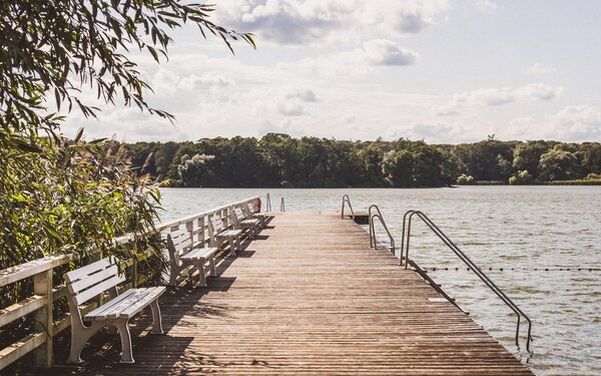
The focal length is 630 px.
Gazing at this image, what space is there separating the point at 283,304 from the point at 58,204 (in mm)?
2801

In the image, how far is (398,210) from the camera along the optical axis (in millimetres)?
52062

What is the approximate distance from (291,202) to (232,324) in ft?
199

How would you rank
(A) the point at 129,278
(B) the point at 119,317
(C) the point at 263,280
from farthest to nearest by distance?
(C) the point at 263,280, (A) the point at 129,278, (B) the point at 119,317

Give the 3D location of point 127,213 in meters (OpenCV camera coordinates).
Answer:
(-1.82, 0.26, 6.61)

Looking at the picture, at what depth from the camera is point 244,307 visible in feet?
24.0

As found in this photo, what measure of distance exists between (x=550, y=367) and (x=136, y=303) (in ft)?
20.9

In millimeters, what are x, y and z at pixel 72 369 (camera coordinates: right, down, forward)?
(-1774, 1411, 4875)

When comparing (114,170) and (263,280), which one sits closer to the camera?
(114,170)

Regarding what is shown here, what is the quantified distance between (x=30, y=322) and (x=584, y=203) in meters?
68.0

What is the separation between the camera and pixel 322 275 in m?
9.77

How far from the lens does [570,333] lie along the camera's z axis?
11.0m

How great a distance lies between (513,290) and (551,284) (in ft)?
5.12

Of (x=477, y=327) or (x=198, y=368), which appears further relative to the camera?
(x=477, y=327)

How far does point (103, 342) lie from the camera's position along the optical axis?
570 centimetres

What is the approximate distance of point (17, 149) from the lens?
4.61 metres

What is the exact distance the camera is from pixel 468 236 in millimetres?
29859

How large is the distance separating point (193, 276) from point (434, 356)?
4915mm

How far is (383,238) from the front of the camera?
84.8ft

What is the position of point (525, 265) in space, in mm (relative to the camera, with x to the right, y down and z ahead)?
(7131, 2446, 19859)

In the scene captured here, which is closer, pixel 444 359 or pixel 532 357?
pixel 444 359

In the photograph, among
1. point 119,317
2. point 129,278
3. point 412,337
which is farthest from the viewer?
point 129,278

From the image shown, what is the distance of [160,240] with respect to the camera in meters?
7.04
